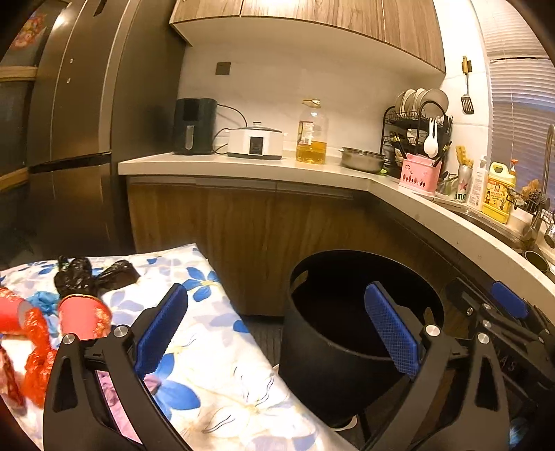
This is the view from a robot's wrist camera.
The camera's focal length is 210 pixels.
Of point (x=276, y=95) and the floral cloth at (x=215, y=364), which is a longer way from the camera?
point (x=276, y=95)
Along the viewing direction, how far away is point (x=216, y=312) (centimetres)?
30.4cm
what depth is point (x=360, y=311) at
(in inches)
14.3in
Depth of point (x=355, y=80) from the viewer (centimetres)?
106.6cm
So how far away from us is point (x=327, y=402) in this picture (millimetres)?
207mm
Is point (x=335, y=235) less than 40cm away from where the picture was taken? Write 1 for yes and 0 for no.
0
